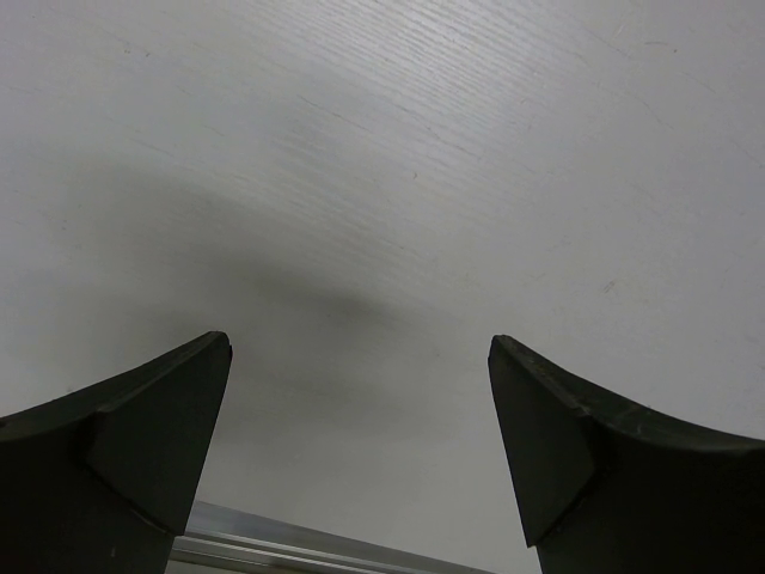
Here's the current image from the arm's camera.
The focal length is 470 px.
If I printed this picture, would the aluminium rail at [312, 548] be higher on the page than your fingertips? no
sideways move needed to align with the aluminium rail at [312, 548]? left 3.2 cm
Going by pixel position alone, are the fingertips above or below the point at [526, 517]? above
